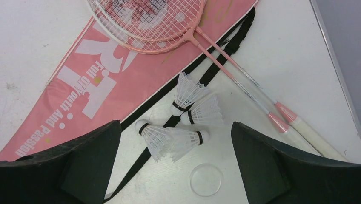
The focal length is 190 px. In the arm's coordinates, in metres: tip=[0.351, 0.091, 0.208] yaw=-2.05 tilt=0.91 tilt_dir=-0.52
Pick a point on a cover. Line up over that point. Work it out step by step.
Cover: pixel (55, 102)
Where the gripper would land: (171, 114)
Offset right in the picture ≈ -0.215 m
Offset up in the picture ≈ 0.022 m
Picture right, in the arm's axes = (cos(yaw), sin(yaw)) = (cos(-2.05), sin(-2.05)) = (-0.461, -0.887)
Picture up, in the arm's axes = (-sin(yaw), cos(yaw)) = (0.887, -0.461)
Move = offset right × picture right + offset up × picture up = -0.215 × (-0.461, -0.887) + 0.022 × (0.887, -0.461) = (0.119, 0.181) m
New position = tip + move = (0.351, 0.091) + (0.119, 0.181) = (0.470, 0.272) m
Distance to move = √(0.119² + 0.181²) = 0.217 m
Already lined up (within 0.02 m)? 0.217 ≥ 0.02, so no
